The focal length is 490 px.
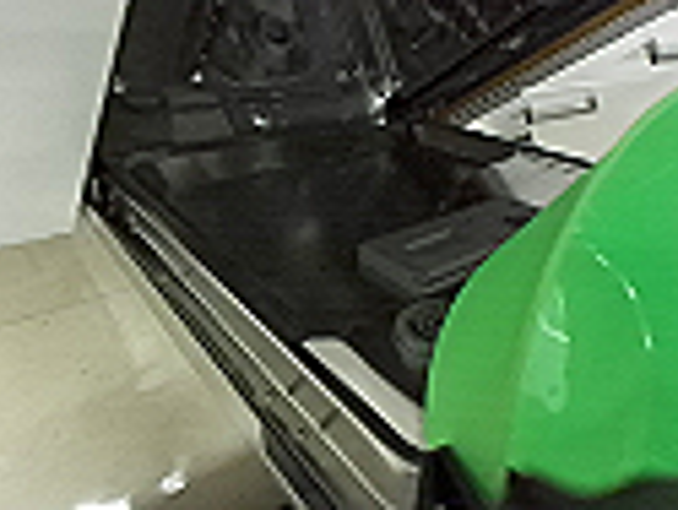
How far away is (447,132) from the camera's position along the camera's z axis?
0.777 metres

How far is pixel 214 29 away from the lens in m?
0.788

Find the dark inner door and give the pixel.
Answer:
[273,236]

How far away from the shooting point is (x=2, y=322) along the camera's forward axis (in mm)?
769

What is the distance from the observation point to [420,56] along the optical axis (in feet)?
2.740

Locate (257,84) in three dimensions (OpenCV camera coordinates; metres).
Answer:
(-0.131, -0.278, 0.808)

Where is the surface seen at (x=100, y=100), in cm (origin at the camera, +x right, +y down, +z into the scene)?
(-23.6, -15.4, 50.4)

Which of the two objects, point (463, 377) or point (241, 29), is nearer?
point (463, 377)

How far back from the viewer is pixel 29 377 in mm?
774

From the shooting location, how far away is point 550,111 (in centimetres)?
88.0

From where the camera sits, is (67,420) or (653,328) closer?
(653,328)

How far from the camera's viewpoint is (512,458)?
0.327ft

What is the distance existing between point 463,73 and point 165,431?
0.766m

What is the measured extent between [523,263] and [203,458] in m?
0.876

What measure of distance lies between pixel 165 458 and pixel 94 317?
0.262 meters

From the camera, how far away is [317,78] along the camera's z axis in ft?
2.819

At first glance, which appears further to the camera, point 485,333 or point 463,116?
point 463,116

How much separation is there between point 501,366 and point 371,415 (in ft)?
0.533
